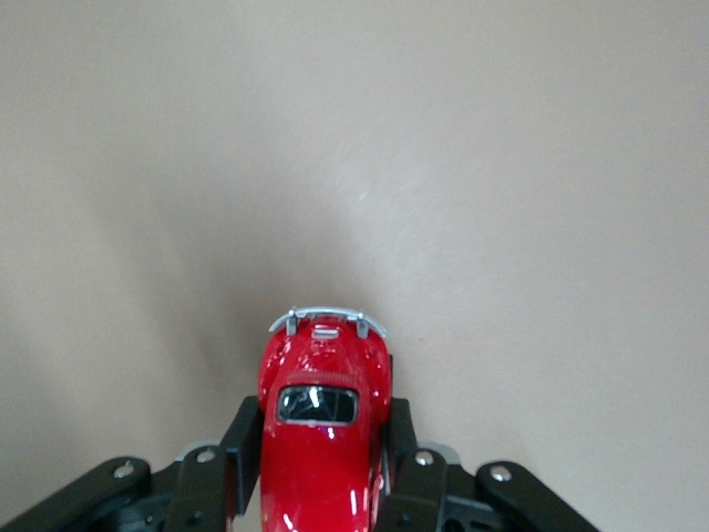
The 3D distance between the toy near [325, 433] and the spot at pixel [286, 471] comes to 1.6 centimetres.
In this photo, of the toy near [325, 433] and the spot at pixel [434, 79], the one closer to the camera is the toy near [325, 433].
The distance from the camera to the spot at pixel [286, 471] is 12.4 centimetres.
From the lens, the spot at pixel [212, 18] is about 21.8 centimetres away.
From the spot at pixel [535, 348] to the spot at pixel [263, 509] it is 16.6 centimetres.
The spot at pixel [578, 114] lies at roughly 22.9 centimetres from the camera.
